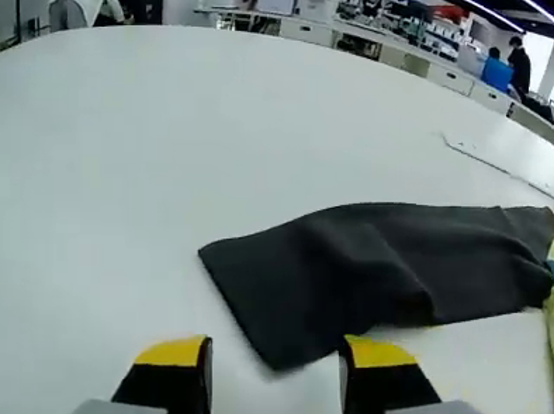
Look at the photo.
**I need to know which of point (308, 16) and point (421, 13) is farther from the camera.**
Point (421, 13)

**100 millimetres — is point (176, 159) closer than that to the camera? Yes or no?**
No

**How far back from the lens is point (139, 2)? Roughly is fine.**
About 1784 millimetres

**If I'm looking through this camera, how far away is point (314, 90)? Roughly is fine.**
About 484 millimetres

**Which is nearer to us in this shot, point (137, 107) or point (437, 372)?**
Point (437, 372)

